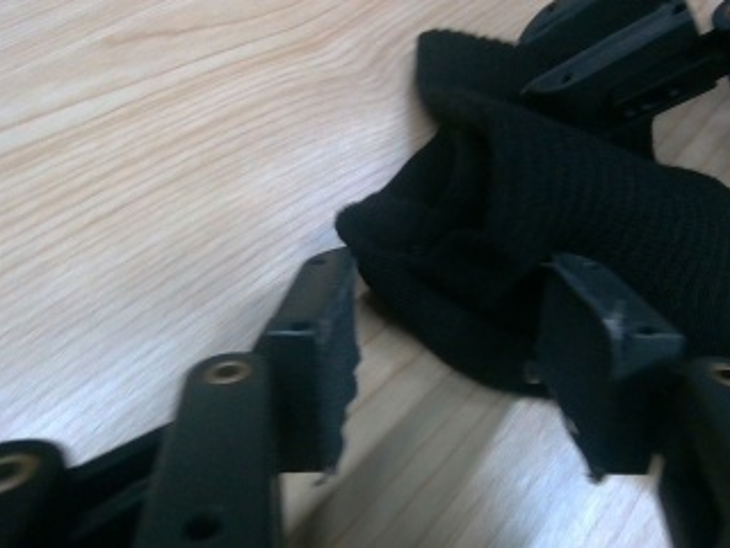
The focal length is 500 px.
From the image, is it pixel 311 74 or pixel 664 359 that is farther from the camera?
pixel 311 74

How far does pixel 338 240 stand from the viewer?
0.11 meters

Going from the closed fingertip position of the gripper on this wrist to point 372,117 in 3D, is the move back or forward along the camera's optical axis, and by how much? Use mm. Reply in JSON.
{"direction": "forward", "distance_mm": 24}

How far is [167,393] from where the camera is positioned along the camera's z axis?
0.328 ft

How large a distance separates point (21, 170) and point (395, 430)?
0.10 metres

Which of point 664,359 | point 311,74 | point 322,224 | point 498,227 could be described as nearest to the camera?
point 664,359

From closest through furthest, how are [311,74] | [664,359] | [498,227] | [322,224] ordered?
[664,359]
[498,227]
[322,224]
[311,74]

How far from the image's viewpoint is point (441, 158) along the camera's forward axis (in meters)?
0.11

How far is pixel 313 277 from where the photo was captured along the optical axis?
0.09 m

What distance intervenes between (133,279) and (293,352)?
0.06m

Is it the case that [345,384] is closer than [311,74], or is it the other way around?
[345,384]

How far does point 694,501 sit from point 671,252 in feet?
0.16

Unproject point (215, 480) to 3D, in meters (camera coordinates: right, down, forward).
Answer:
(-0.015, 0.021, 0.051)

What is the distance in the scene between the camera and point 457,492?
9.8cm

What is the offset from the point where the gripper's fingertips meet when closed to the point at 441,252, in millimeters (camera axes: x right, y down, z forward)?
(-4, -11, -16)

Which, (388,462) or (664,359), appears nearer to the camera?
(664,359)

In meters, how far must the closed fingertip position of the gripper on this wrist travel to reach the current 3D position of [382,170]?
0.04

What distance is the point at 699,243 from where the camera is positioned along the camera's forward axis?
0.299 ft

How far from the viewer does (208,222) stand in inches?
4.60

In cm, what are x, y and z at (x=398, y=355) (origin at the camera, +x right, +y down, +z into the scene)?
(0.7, 1.8, 10.8)

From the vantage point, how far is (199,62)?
0.449ft

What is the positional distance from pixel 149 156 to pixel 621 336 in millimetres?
111

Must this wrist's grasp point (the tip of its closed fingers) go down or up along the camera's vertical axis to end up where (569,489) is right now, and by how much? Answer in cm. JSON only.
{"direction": "down", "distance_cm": 3.9}

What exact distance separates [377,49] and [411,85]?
0.02m

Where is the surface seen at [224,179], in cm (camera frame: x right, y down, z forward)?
(-3.4, -2.3, 12.2)

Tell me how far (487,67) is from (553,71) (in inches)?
0.81

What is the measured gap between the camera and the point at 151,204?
11.7 cm
